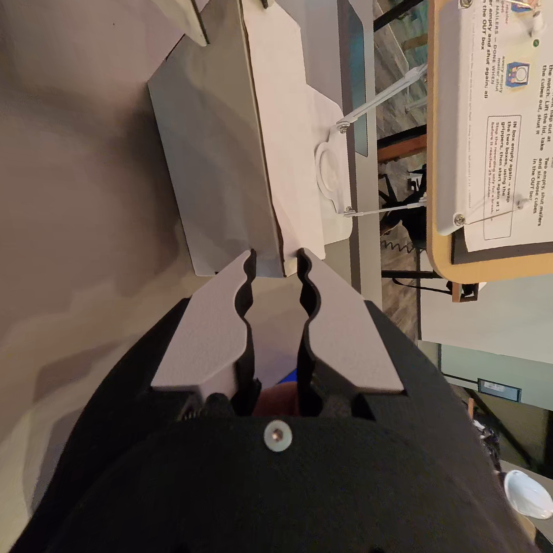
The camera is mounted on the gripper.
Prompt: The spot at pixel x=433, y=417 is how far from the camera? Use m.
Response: Its depth is about 0.057 m.

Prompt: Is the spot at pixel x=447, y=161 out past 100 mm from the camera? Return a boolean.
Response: True

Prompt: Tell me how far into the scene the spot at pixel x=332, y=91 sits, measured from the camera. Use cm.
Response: It's roughly 39.1 cm from the lens.

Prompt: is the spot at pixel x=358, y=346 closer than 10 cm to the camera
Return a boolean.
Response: True

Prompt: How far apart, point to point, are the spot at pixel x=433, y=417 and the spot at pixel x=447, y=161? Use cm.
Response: It comes to 27.2 cm.

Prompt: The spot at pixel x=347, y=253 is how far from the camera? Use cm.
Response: That's 45.3 cm.

